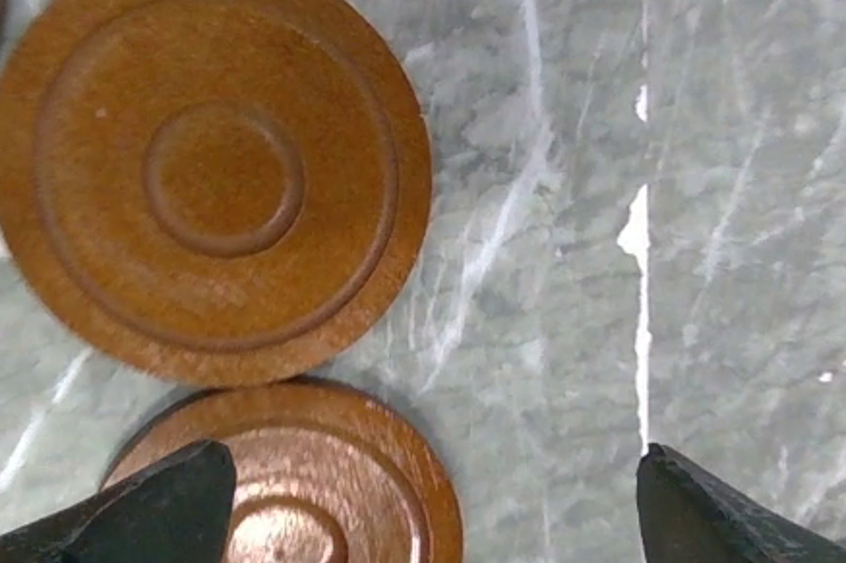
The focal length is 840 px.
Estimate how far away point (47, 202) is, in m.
0.205
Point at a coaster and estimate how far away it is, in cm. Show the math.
Location: (211, 159)
Edges: (8, 65), (411, 267)
Apparent size = sqrt((411 - 8)^2 + (267 - 65)^2) = 451 px
Real size: about 10.9 cm
Depth = focal length * real size / apparent size = 840 * 10.9 / 451 = 20.3 cm
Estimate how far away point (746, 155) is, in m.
0.261
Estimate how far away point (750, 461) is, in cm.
29.1
